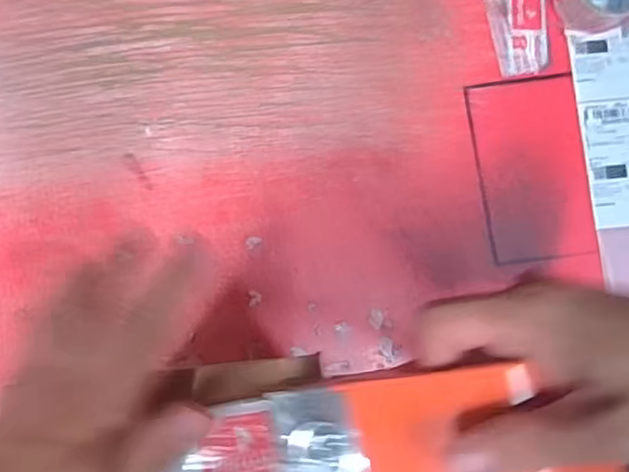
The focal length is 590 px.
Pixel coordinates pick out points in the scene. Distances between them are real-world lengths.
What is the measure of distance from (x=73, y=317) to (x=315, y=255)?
0.40 metres

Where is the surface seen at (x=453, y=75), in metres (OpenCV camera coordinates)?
(0.162, -0.189, 0.723)

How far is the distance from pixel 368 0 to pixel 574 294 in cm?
56.5

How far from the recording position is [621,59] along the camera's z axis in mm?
768

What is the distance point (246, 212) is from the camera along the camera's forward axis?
66.9 centimetres

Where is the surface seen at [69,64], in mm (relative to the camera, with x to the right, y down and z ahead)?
(-277, -193, 658)

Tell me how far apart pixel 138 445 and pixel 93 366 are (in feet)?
0.15

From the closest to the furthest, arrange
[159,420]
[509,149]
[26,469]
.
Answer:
[26,469] → [159,420] → [509,149]

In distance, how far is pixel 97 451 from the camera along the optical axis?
0.26 meters

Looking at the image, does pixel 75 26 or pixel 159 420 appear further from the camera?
pixel 75 26

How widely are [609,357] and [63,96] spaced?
61.5cm

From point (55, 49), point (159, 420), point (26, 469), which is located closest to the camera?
point (26, 469)

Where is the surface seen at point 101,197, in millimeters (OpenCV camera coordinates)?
(-238, -43, 648)

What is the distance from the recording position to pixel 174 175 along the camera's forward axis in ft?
2.17

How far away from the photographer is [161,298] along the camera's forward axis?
644mm

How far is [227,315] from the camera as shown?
653 millimetres

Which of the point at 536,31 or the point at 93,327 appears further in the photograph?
the point at 536,31

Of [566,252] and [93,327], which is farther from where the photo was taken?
[566,252]

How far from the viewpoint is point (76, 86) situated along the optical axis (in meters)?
0.66

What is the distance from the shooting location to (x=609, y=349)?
0.748 feet

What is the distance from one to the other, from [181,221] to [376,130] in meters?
0.25

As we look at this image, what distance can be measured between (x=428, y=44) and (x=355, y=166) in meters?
0.17

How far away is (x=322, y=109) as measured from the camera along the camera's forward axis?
0.69 meters
